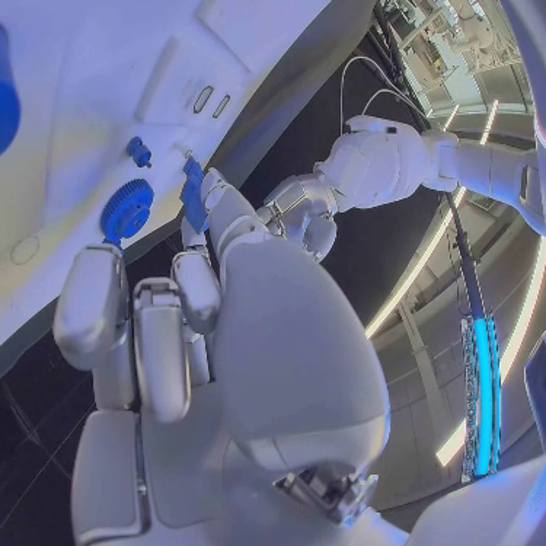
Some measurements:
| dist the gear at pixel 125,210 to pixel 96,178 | 4.5 cm |
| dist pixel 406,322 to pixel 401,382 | 69.3 cm |
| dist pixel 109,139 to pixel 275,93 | 29.0 cm |
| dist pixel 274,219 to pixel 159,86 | 18.2 cm |
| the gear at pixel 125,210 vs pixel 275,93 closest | the gear at pixel 125,210 |
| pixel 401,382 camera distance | 241.9 cm |
